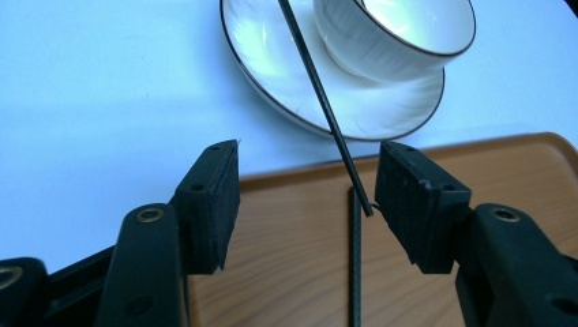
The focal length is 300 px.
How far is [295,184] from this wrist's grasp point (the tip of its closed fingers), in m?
0.080

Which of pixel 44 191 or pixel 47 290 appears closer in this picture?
pixel 47 290

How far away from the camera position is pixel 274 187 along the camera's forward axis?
7.29 inches

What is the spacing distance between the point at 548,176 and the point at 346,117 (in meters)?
0.218

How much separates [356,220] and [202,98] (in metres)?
0.130

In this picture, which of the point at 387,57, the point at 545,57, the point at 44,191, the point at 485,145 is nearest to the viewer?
the point at 44,191

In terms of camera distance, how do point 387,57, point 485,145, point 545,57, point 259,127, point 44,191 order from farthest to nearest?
1. point 545,57
2. point 485,145
3. point 259,127
4. point 387,57
5. point 44,191

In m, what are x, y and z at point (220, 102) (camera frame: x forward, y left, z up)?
(0.199, 0.046, 0.041)

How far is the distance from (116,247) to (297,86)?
178 millimetres

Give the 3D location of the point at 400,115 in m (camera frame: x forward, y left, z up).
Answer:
(0.225, -0.085, 0.037)

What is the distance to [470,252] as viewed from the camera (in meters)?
0.073

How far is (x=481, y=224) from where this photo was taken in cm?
6.9

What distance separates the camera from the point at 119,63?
0.186 m

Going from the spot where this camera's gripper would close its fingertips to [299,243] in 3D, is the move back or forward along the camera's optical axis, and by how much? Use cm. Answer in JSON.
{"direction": "forward", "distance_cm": 6.8}

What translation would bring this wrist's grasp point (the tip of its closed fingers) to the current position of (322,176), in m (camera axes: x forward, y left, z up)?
(0.085, -0.012, -0.006)

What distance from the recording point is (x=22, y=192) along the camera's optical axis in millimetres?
145

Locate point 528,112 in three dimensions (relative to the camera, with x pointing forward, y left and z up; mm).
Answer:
(312, -254, 55)

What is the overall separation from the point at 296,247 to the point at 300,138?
0.245 feet

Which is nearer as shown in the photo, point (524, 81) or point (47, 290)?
point (47, 290)

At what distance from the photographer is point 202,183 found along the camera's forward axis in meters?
0.078

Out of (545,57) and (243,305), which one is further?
(545,57)

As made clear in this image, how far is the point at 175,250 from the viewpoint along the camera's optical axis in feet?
0.199

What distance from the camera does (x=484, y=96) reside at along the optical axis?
0.964 feet

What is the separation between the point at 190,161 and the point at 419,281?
16.7cm

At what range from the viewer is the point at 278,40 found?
226mm

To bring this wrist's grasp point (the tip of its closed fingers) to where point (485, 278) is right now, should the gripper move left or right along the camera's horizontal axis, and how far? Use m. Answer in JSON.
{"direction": "right", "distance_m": 0.036}

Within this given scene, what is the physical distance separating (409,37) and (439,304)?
19.3cm
